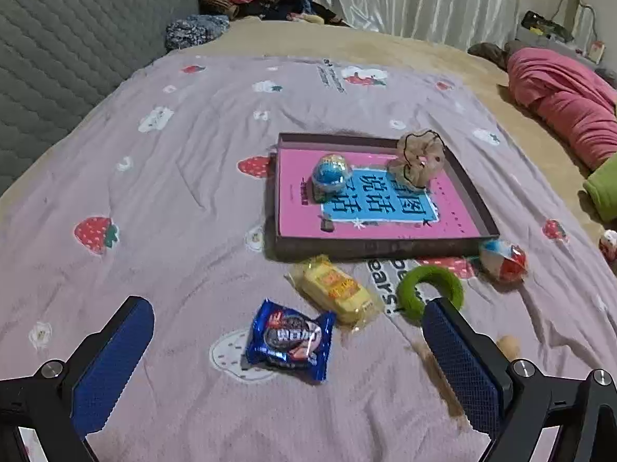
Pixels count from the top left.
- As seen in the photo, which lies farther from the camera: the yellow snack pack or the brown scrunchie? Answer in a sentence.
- The brown scrunchie, it's more distant.
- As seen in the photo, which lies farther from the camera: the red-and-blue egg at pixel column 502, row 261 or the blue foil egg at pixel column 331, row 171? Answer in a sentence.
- The blue foil egg, it's more distant.
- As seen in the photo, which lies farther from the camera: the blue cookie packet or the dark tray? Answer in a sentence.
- The dark tray, it's more distant.
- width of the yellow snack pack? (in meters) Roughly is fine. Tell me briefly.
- Somewhere near 0.04 meters.
